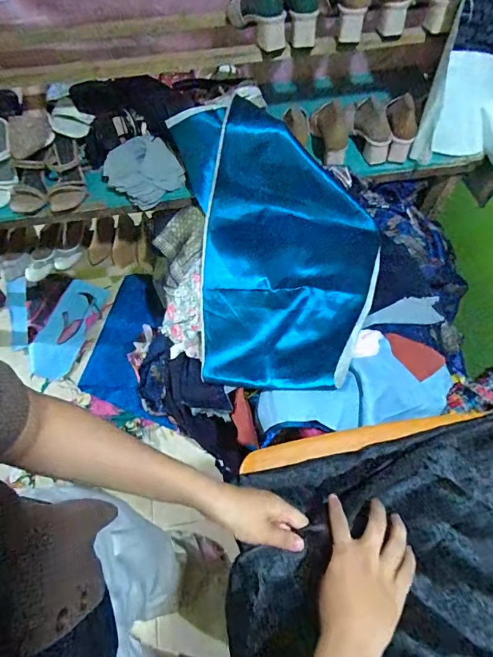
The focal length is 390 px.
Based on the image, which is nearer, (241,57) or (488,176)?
(241,57)

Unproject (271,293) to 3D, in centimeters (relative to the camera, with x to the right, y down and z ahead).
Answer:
(5.6, -7.9, 86.4)

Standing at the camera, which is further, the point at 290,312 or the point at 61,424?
the point at 290,312

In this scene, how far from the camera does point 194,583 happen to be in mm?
1067

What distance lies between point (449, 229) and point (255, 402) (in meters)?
0.78

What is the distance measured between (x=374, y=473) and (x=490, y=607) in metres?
0.18

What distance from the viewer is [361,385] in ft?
2.25

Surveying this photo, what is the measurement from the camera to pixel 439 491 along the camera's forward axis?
51.9 centimetres

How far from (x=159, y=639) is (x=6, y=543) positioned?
91.5 cm

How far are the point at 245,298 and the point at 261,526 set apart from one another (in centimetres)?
54.0

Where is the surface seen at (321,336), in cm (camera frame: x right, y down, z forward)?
(14.8, 1.3, 78.9)

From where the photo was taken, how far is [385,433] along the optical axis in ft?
1.86

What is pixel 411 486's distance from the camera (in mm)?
510

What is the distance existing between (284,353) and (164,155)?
22.01 inches

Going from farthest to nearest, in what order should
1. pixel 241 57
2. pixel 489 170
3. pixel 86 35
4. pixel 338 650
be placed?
1. pixel 489 170
2. pixel 86 35
3. pixel 241 57
4. pixel 338 650

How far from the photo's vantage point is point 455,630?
45.9 centimetres

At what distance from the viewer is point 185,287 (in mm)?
1005

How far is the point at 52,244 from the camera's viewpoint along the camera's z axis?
134.2cm

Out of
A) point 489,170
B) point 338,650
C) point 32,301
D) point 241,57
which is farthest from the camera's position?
point 32,301

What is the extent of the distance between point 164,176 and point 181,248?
0.18m

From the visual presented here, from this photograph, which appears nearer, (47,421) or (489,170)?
(47,421)

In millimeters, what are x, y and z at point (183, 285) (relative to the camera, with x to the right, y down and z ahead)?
(-163, -114, 1012)

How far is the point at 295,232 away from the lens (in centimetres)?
92.3
